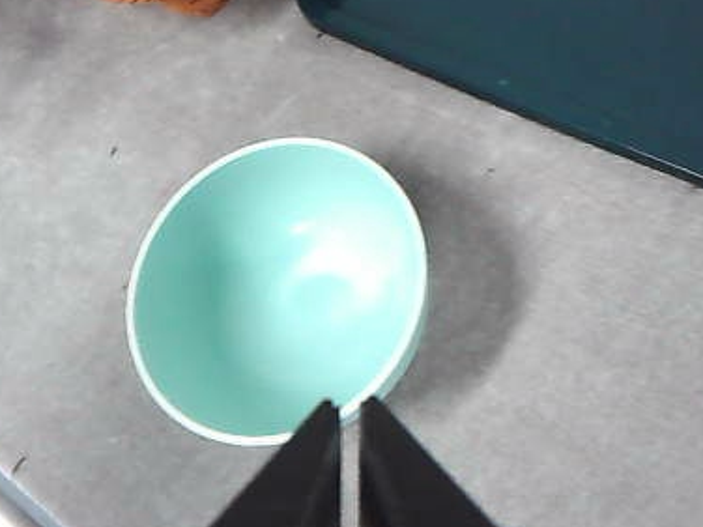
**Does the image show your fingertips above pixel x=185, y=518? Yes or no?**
Yes.

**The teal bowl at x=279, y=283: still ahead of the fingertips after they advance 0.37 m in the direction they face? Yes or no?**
No

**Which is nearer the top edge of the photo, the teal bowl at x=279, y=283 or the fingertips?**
The teal bowl at x=279, y=283 is nearer the top of the photo than the fingertips.

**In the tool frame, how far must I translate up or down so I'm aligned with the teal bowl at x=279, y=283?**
It's 0.086 m down.

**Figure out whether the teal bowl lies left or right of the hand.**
The teal bowl lies to the gripper's left.

